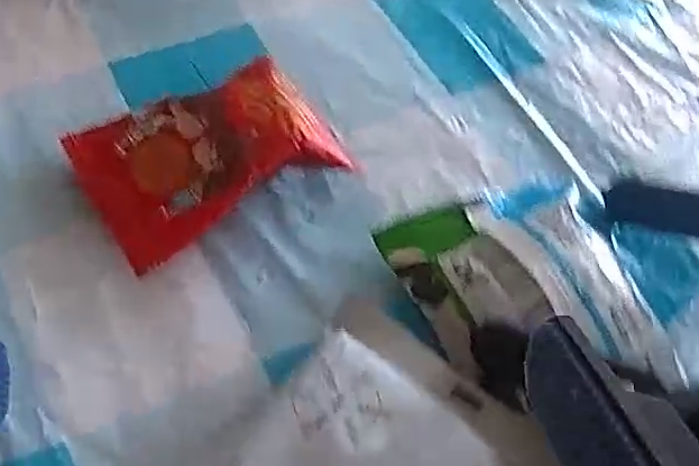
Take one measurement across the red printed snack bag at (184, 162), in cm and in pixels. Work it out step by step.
Physical span ≈ 6.8 cm
Opposite edges: (96, 208), (304, 101)
Span in the image = √((304 − 96)² + (208 − 101)²) = 234 px
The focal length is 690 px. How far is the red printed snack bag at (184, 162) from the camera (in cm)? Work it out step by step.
Depth = focal length × physical span / span in the image = 690 × 6.8 / 234 = 20.1 cm
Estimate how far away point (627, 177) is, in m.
0.240
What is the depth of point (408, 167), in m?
0.224
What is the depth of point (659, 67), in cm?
28.4
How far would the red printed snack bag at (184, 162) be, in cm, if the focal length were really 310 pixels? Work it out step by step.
Depth = focal length × physical span / span in the image = 310 × 6.8 / 234 = 9.0 cm
